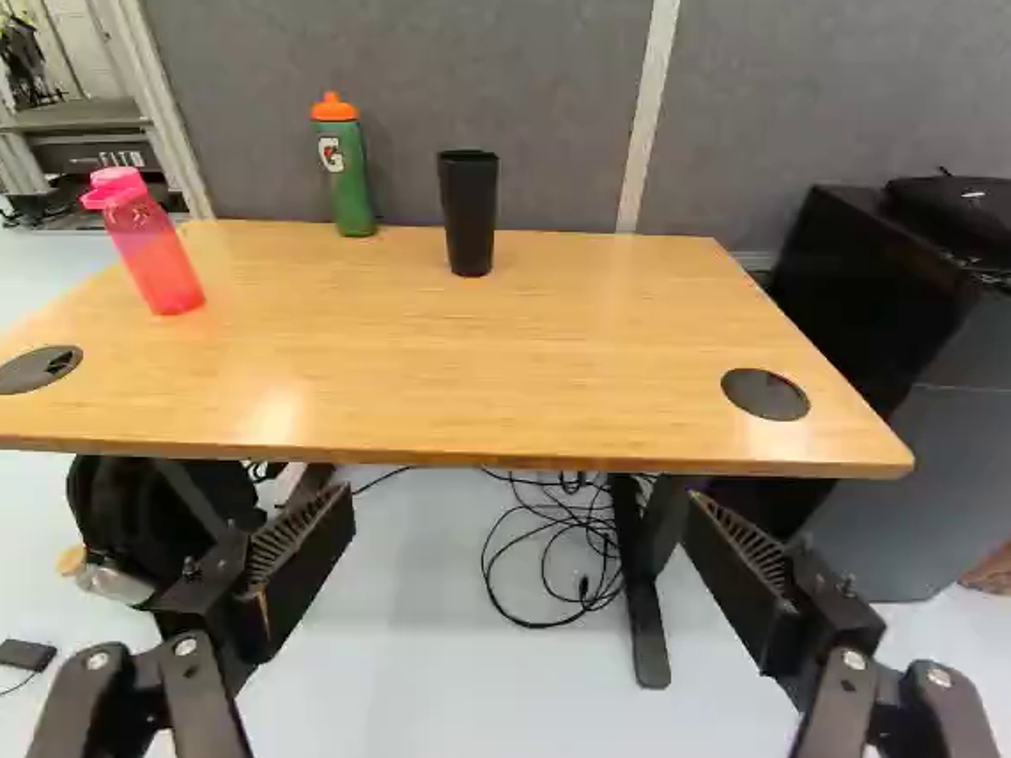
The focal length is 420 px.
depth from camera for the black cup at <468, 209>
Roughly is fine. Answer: Close to 607 mm.
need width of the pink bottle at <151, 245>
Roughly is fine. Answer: That'd be about 72 mm.
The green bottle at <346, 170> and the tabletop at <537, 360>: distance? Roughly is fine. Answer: They're about 512 mm apart.
